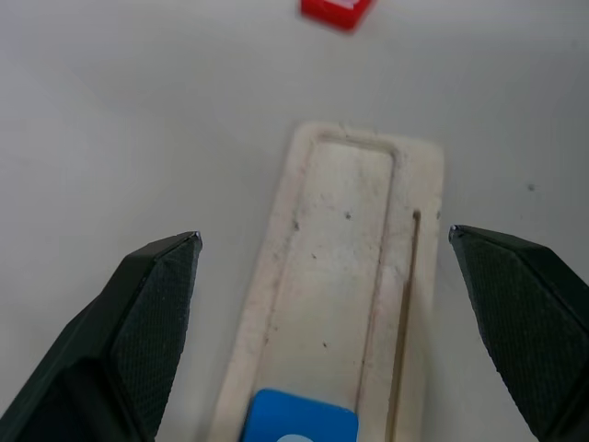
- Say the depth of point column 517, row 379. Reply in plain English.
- Point column 517, row 379 lies at roughly 7.3 centimeters from the camera.
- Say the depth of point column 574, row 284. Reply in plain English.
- Point column 574, row 284 lies at roughly 6.6 centimeters from the camera.
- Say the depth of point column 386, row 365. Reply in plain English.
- Point column 386, row 365 lies at roughly 11.2 centimeters from the camera.
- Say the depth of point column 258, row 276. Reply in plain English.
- Point column 258, row 276 lies at roughly 12.2 centimeters from the camera.
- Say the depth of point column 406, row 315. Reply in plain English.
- Point column 406, row 315 lies at roughly 11.9 centimeters from the camera.
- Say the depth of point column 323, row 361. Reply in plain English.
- Point column 323, row 361 lies at roughly 11.3 centimeters from the camera.
